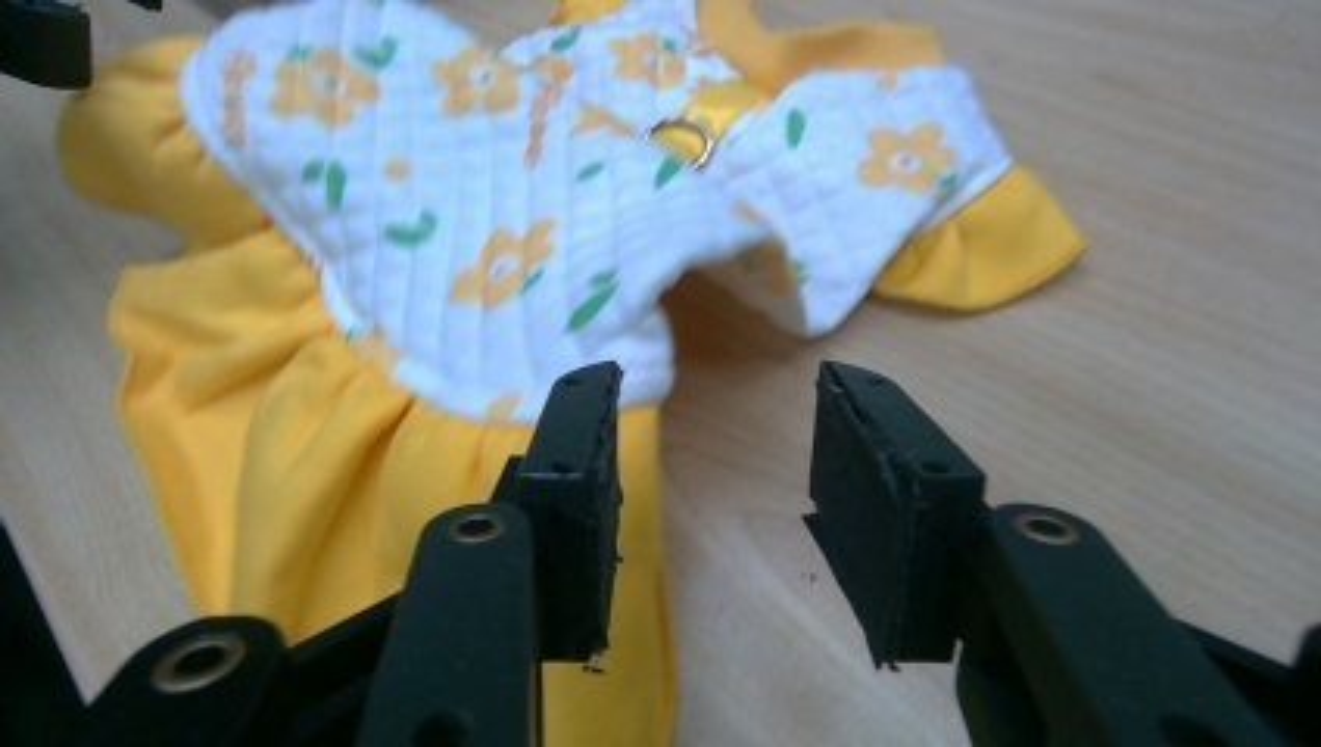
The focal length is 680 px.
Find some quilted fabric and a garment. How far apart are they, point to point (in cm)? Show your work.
Quilted fabric: pixel (447, 160), depth: about 19.3 cm
Garment: pixel (437, 216), depth: about 18.7 cm
Gap in the image plane: about 1.7 cm
Depth gap = 19.3 - 18.7 = 0.6 cm
Straight-line distance = sqrt(gap in the image plane^2 + depth gap^2) = sqrt(1.7^2 + 0.6^2) = 1.8 cm
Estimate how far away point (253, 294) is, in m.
0.198
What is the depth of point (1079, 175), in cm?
22.0
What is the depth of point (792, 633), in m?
0.145
